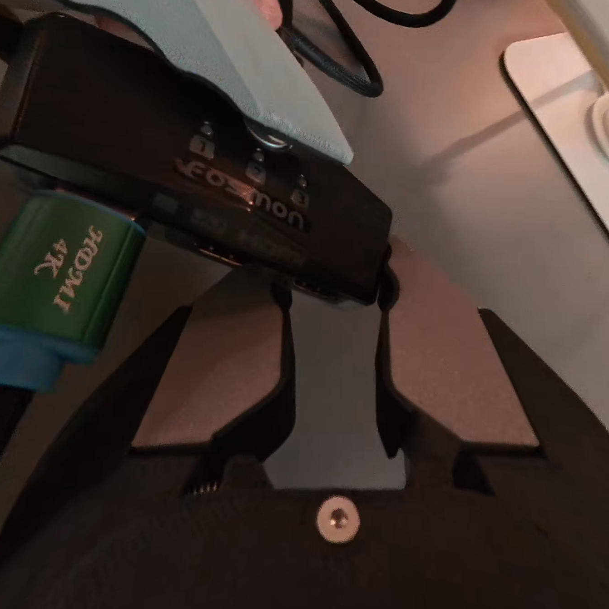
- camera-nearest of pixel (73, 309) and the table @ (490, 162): Pixel (73, 309).
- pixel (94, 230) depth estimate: 6.7 cm.
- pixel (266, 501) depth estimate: 5.6 cm.
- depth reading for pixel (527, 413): 6.7 cm.
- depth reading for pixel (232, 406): 7.3 cm.
